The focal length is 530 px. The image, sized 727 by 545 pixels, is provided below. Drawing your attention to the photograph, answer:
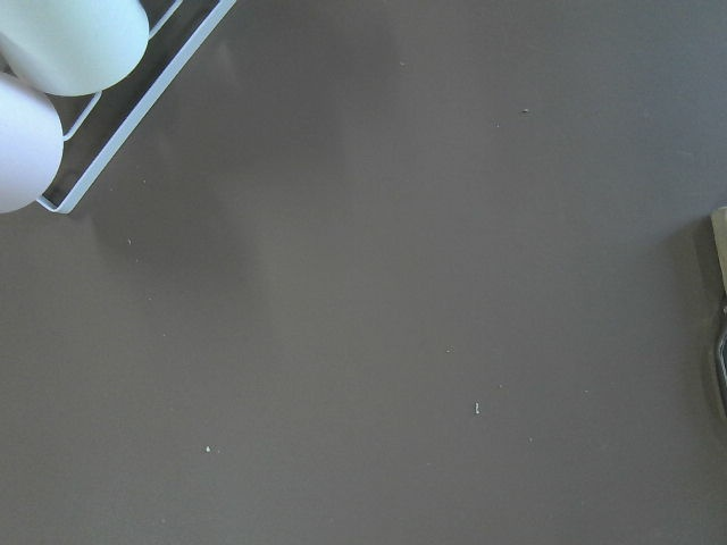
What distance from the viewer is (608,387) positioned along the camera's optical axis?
1.186ft

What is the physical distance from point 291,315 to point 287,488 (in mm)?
119

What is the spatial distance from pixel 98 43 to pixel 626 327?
1.183ft

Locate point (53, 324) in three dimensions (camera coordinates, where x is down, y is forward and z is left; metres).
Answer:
(0.033, 0.360, 0.212)

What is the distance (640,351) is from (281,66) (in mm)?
313

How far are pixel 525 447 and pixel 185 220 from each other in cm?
27.9

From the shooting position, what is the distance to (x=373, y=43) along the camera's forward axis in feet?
1.181

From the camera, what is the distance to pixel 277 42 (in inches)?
14.16

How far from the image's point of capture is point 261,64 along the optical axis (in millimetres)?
360

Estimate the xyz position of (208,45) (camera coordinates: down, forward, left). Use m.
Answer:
(-0.157, 0.360, 0.106)

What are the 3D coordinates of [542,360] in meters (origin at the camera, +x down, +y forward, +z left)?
(0.058, 0.361, -0.122)

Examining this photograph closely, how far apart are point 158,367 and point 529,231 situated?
0.885 feet

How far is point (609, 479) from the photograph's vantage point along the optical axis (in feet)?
1.186

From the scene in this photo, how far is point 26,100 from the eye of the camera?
0.888 ft

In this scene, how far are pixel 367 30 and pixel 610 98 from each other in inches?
6.79

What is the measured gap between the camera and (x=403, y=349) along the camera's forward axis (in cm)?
36.1

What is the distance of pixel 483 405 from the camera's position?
361mm

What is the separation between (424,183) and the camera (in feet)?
1.183
